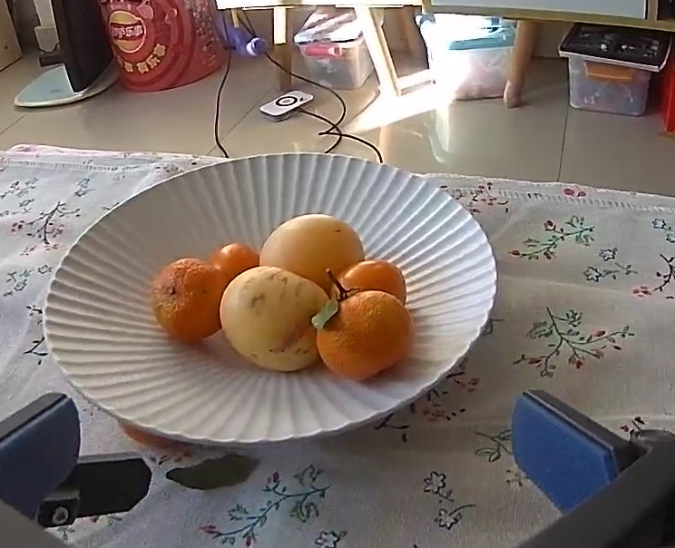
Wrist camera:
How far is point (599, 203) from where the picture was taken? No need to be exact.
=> 383 mm
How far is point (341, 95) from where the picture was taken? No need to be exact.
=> 1267 mm
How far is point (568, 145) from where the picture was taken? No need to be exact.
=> 1053 mm
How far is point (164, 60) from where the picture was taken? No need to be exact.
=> 1365 mm
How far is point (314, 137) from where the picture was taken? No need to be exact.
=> 1159 mm
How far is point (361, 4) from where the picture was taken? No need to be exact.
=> 1118 mm
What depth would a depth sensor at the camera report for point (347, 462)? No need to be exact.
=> 270 mm
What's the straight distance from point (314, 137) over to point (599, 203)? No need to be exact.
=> 824 mm
